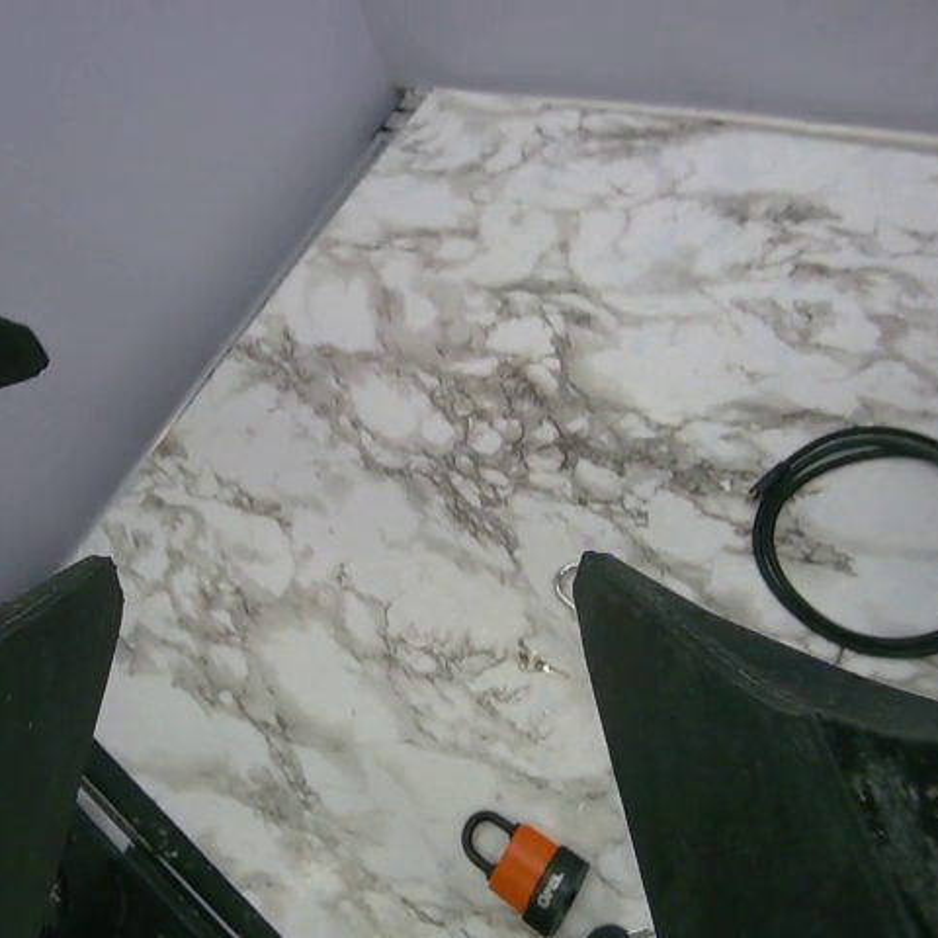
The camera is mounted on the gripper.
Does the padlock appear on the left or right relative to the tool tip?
For the padlock, it's right.
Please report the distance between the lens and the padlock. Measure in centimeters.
Depth: 42 centimetres.
